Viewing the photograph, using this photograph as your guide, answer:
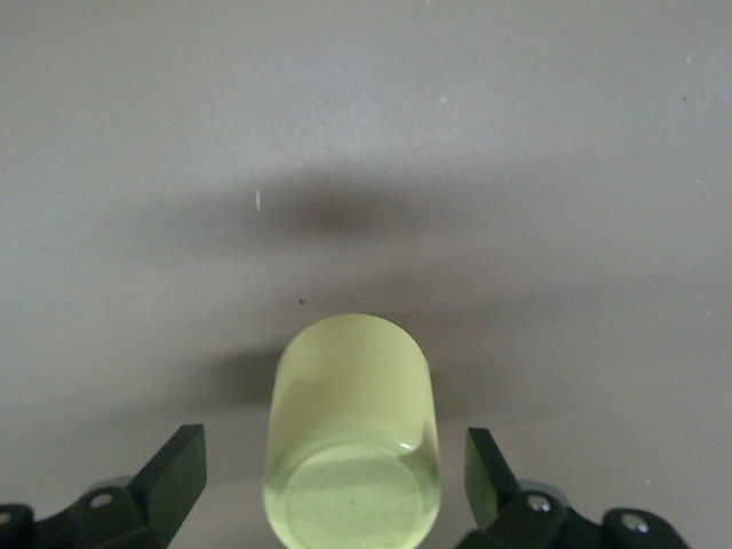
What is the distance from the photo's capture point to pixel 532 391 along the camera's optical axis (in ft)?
0.731

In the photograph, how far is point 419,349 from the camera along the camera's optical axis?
0.213 m

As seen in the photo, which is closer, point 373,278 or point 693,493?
point 373,278

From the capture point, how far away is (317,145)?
19.6 centimetres

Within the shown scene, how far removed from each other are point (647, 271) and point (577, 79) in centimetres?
9.7

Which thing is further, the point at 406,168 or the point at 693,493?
the point at 693,493

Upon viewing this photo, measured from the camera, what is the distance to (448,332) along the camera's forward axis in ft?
0.706

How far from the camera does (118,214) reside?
19.8 centimetres

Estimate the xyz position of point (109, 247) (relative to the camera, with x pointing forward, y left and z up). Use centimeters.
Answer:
(20.1, 11.9, 1.3)

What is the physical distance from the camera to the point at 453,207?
203 mm

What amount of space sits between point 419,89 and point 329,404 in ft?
0.448

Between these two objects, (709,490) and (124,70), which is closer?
(124,70)

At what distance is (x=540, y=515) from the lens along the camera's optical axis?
0.328ft

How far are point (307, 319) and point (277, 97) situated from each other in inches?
3.96

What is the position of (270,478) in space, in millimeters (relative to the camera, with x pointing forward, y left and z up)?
(136, 30, -63)

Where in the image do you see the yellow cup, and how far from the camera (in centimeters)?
(352, 435), 13.2 centimeters

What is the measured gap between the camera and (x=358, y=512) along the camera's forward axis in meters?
0.133

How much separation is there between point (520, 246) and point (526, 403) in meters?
0.081
